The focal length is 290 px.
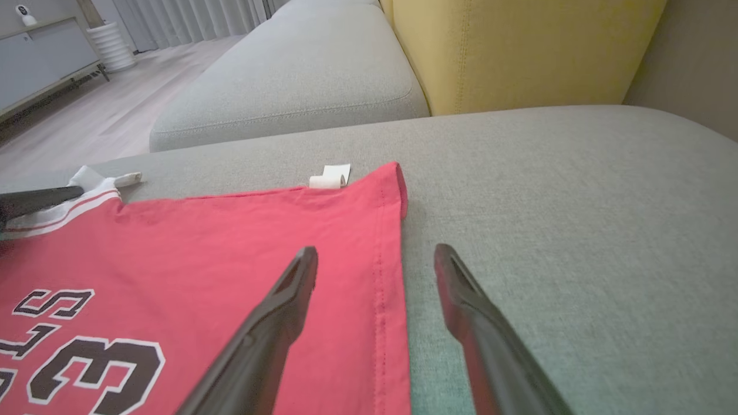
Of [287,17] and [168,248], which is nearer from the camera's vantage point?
[168,248]

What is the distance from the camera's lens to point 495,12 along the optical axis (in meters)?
0.395

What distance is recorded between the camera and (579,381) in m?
0.128

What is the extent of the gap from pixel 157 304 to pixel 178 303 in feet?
0.047

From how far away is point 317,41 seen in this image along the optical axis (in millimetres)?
790

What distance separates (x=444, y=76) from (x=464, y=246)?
0.401 metres

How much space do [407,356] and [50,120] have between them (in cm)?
282.0

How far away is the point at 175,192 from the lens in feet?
0.933

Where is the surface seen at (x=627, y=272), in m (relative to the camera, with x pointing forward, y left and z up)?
(0.167, -0.157, -0.039)

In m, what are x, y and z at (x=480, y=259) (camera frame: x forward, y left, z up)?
(0.184, -0.072, -0.033)

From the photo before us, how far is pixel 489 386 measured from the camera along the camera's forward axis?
0.059m

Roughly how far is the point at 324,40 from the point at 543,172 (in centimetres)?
73.4

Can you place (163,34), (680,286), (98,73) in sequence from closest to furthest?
(680,286)
(98,73)
(163,34)

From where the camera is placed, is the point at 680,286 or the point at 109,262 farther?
the point at 109,262

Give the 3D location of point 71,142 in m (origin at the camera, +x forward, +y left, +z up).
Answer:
(1.513, 1.583, 0.351)

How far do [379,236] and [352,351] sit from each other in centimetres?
7.4

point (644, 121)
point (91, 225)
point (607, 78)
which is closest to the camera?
point (91, 225)

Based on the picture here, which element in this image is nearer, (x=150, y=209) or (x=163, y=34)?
(x=150, y=209)

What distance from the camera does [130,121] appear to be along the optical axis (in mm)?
1622

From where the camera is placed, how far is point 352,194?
0.231 m

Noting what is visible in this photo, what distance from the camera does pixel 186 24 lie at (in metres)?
3.217

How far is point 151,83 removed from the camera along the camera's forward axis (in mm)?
2194

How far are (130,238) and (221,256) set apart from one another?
0.093m
